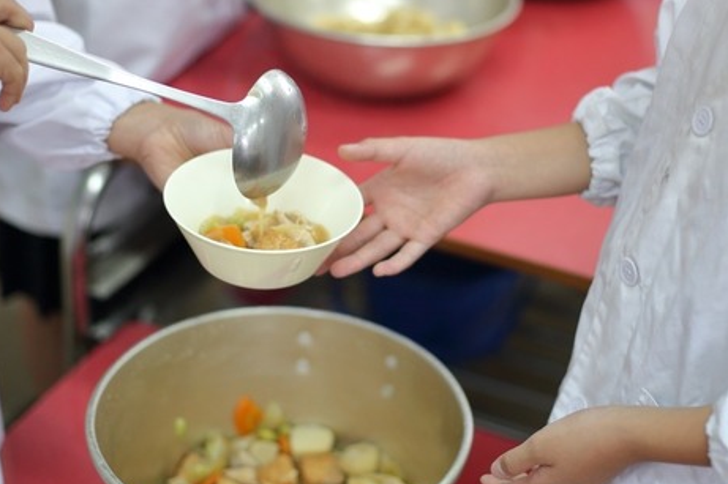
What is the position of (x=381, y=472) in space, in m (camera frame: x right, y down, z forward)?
(0.02, 0.23, 1.11)

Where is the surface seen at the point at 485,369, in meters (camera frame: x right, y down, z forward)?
(0.22, 0.23, 2.05)

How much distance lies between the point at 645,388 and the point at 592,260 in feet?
1.09

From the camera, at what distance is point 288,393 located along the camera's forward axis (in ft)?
3.75

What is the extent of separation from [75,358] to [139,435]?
1.63ft

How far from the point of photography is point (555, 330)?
218 cm

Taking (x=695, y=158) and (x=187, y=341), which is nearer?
(x=695, y=158)

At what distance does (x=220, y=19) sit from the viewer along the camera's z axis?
1579 mm

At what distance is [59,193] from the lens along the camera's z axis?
1.52 meters

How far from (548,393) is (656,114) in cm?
118

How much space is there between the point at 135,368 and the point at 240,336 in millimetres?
124

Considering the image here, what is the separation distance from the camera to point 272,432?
1.14m

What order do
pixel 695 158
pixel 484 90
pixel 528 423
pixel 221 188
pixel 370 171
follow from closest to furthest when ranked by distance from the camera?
1. pixel 695 158
2. pixel 221 188
3. pixel 370 171
4. pixel 484 90
5. pixel 528 423

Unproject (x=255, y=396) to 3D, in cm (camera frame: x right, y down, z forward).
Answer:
(-11, 16, 114)

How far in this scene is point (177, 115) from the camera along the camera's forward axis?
42.3 inches

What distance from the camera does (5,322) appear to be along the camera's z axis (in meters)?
2.27

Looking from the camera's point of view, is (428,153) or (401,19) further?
(401,19)

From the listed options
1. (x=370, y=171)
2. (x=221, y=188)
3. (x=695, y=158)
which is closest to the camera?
(x=695, y=158)

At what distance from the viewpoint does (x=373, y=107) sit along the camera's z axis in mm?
1454

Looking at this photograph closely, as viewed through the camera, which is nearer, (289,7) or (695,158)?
(695,158)

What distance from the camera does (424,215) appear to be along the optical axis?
1024 mm

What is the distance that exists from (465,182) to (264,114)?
21cm

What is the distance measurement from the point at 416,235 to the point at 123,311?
0.76m
